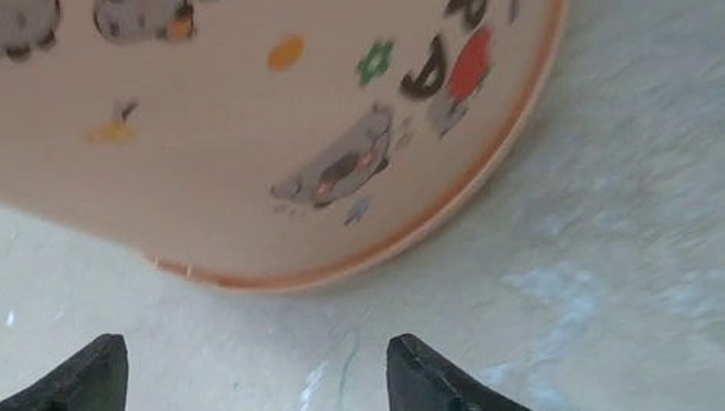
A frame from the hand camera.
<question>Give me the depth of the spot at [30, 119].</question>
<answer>Close to 5.2 inches.</answer>
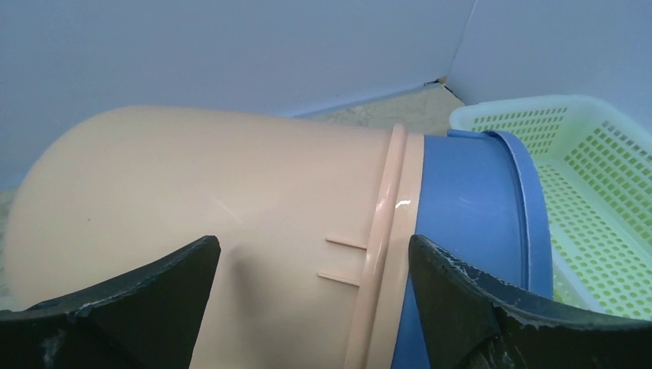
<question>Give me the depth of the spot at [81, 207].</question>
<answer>Close to 6.4 inches.</answer>
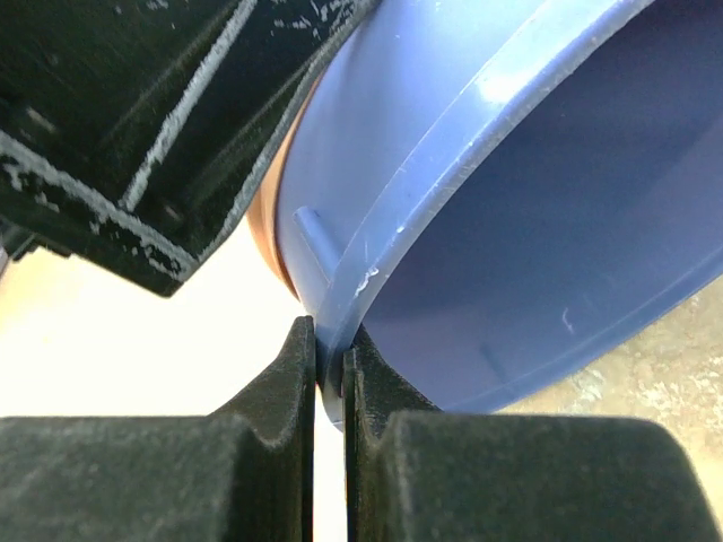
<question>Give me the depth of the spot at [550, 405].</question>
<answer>Close to 11.2 inches.</answer>
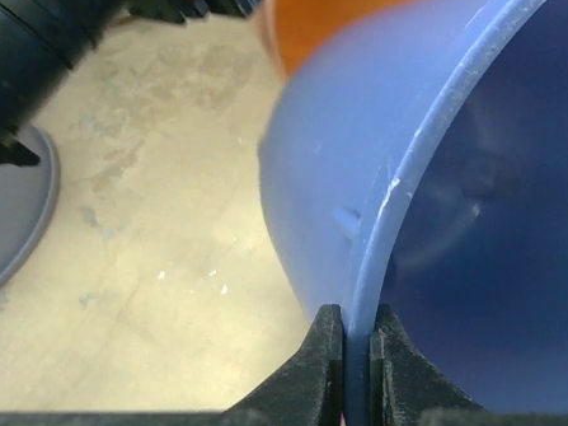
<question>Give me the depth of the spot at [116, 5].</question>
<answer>Close to 11.5 inches.</answer>
